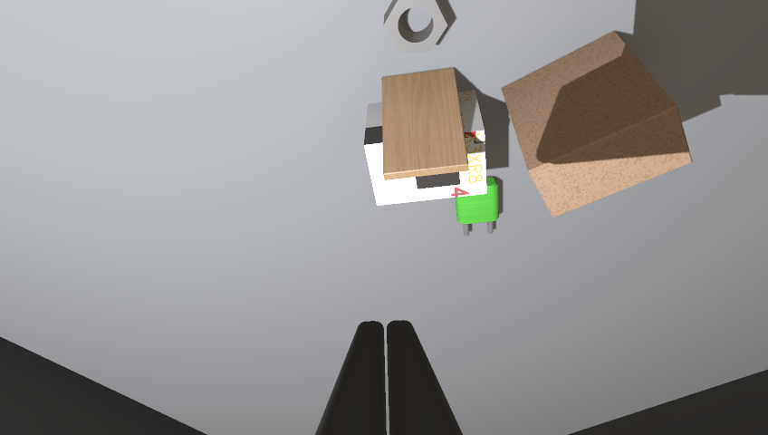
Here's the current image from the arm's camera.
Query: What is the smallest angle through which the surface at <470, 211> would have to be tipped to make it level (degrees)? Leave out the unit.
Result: 0
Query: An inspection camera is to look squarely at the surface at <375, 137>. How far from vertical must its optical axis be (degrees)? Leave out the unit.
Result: 90
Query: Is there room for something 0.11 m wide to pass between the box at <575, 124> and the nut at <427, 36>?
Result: No.
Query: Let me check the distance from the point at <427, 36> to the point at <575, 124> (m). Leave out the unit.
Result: 0.10
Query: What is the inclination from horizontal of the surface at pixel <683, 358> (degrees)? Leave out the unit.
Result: 0
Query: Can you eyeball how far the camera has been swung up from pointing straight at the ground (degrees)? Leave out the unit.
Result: 41
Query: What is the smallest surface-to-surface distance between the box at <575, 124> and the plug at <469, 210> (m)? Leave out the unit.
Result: 0.04
